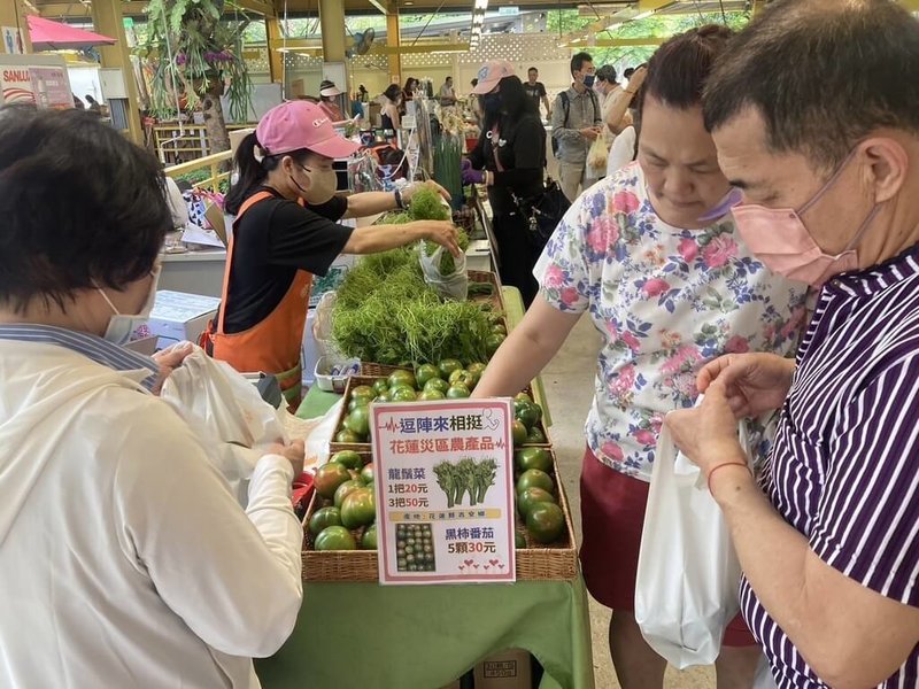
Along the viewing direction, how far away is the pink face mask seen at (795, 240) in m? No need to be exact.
Somewhere near 1.3m.
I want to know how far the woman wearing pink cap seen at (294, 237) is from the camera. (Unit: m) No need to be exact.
2.5m or so.
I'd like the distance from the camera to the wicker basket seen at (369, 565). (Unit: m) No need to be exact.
Close to 1.7m.
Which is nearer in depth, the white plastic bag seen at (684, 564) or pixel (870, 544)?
Pretty sure it's pixel (870, 544).
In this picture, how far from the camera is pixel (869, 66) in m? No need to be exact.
Approximately 1.2m.
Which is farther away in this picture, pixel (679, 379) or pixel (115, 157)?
pixel (679, 379)
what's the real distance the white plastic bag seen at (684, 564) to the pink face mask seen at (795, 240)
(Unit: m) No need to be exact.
Close to 0.6m.
